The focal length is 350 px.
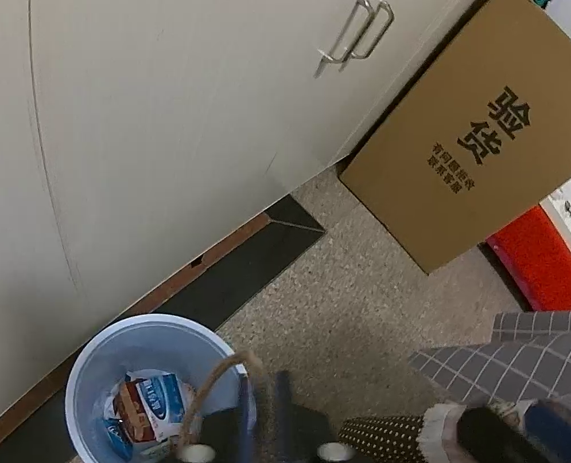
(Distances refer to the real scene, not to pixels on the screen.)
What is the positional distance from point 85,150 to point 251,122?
0.758 feet

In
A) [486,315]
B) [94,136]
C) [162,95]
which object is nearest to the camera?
[94,136]

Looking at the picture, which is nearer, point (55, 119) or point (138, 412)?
point (55, 119)

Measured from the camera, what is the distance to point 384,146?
0.995m

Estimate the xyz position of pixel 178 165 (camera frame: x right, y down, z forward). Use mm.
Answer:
(-115, -75, 372)

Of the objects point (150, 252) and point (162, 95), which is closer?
point (162, 95)

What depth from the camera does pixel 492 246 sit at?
1.260m

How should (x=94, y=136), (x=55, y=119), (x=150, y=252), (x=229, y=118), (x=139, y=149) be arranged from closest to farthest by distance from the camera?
(x=55, y=119) → (x=94, y=136) → (x=139, y=149) → (x=229, y=118) → (x=150, y=252)

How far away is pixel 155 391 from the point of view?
0.543 meters

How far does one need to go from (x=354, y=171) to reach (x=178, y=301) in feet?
2.240

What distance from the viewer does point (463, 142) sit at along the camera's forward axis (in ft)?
2.738

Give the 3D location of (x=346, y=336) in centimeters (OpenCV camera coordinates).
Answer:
(15.7, 25.9, 85.4)

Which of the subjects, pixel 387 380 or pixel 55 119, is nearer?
pixel 55 119

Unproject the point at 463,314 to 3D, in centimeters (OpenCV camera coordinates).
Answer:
(62.7, 26.2, 109.8)

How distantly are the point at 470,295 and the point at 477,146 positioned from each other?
1.958 feet

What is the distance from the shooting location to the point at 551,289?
3.685 ft

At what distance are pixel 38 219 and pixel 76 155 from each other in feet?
0.212

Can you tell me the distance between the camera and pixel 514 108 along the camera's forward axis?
2.290 feet

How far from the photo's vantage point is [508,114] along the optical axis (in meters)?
0.717

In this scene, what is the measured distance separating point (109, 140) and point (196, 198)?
23.9 centimetres

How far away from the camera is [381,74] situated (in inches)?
25.73

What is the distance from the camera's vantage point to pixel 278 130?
1.697ft

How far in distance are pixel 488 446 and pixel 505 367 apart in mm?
318
